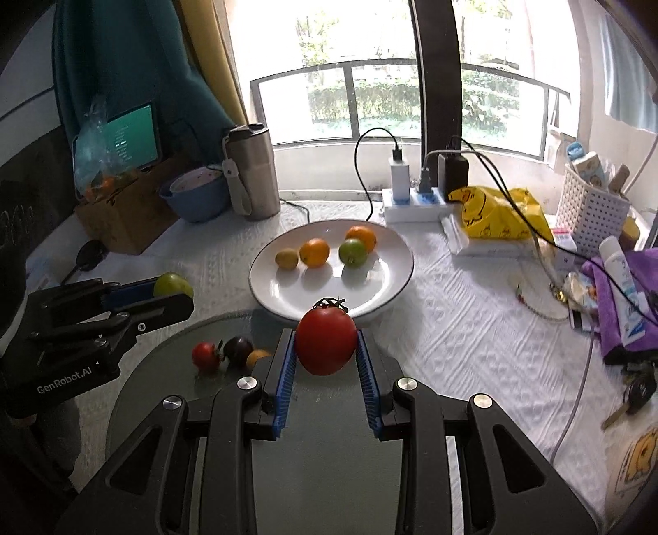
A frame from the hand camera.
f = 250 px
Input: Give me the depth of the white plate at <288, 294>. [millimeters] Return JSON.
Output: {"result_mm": 274}
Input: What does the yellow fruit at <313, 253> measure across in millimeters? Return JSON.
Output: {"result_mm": 35}
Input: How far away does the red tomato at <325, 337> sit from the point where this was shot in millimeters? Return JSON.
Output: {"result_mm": 107}
